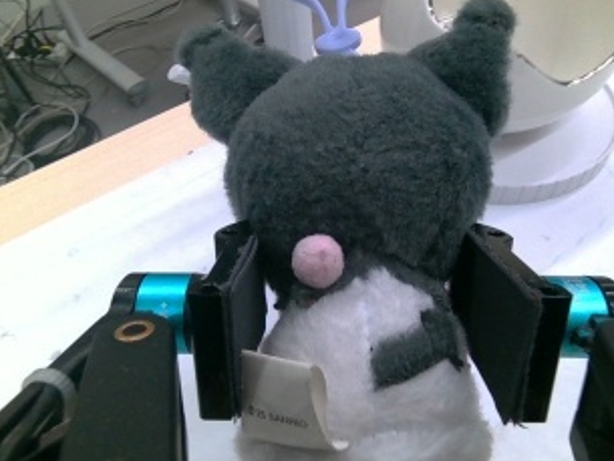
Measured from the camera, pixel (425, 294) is 8.6 cm away.
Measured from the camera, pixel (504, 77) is 9.3 cm away.
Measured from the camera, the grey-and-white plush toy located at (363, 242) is 8.6 cm away.
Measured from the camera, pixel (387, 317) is 8.2 cm away.
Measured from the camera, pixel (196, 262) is 24.5 cm away.
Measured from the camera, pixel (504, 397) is 8.0 cm away.
